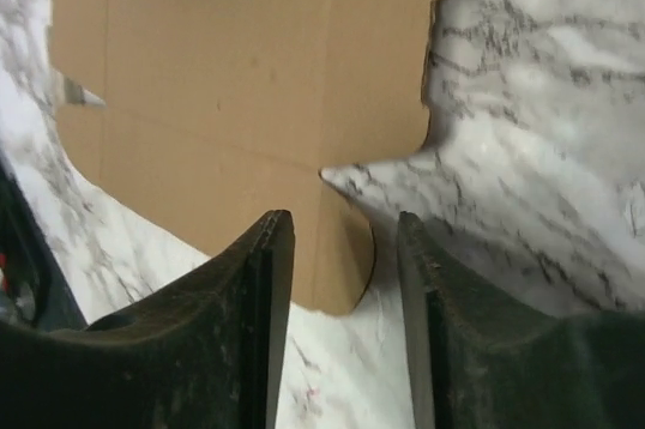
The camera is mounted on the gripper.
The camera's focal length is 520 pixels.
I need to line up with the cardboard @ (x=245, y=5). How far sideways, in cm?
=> Should be 3.9 centimeters left.
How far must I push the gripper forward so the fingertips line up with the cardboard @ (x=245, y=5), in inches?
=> Something like 3.5 inches.
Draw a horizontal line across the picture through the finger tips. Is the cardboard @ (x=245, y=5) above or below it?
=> The cardboard @ (x=245, y=5) appears above the finger tips in the picture.
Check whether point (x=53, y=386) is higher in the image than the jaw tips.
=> No.
